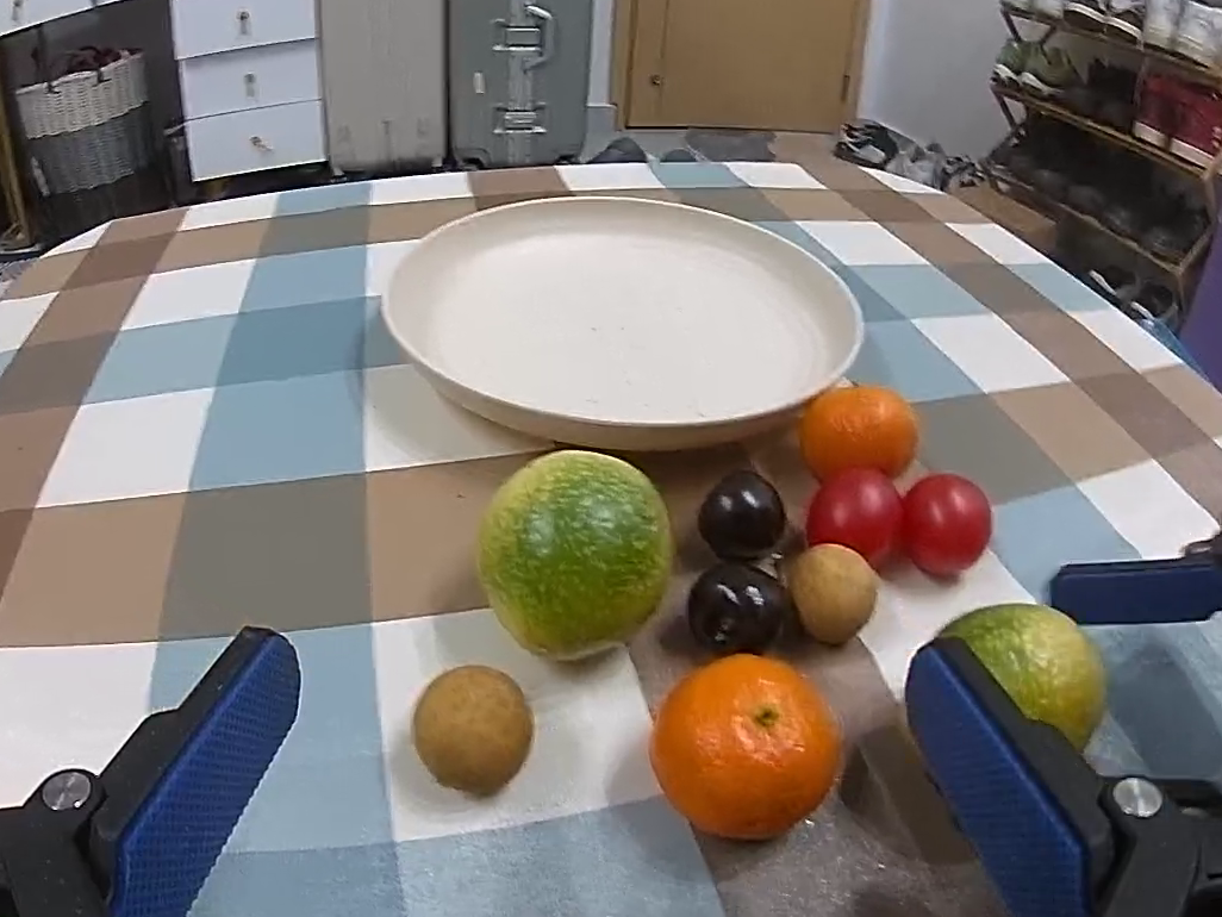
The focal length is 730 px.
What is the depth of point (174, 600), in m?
0.196
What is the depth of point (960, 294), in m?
0.392
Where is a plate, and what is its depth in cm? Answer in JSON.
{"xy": [616, 324], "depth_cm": 33.0}
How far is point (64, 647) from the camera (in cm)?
17.5
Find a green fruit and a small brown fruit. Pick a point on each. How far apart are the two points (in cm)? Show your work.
Green fruit: at (575, 534), depth ≈ 16.9 cm
Small brown fruit: at (471, 717), depth ≈ 14.8 cm
Gap in the image plane ≈ 4.4 cm
Depth gap = 16.9 − 14.8 = 2.1 cm
Total distance = √(gap in the image plane² + depth gap²) = √(4.4² + 2.1²) = 4.9 cm
